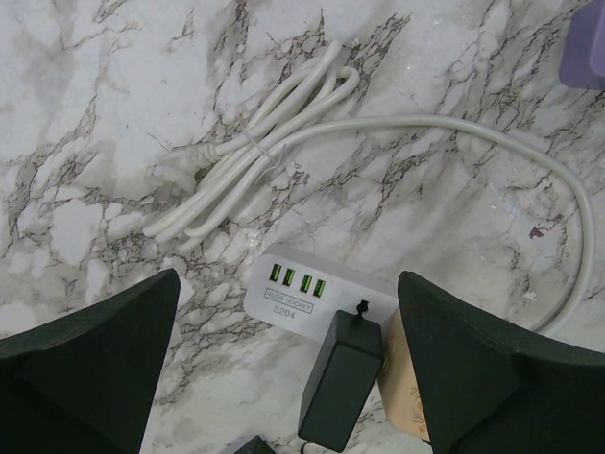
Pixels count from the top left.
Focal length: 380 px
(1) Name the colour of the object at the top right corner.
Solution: It is purple.
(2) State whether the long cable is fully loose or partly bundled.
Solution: Partly bundled with a tie
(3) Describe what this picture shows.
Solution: Two dark gripper fingers reach over a marble-patterned surface holding a power strip with a bundled cable, a black box-shaped item, a beige block and part of a purple object.
(4) how far away is the white USB socket strip @ [292, 290] from the camera in this shot
Solution: 25.6 cm
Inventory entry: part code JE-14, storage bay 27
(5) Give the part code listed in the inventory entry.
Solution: The part code is JE-14.
